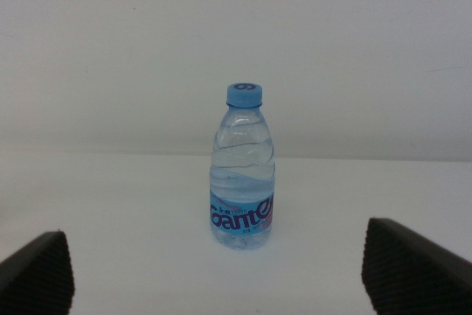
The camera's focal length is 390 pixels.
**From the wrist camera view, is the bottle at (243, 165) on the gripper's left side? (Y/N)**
N

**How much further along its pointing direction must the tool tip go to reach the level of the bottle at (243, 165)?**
About 22.4 centimeters, forward only.

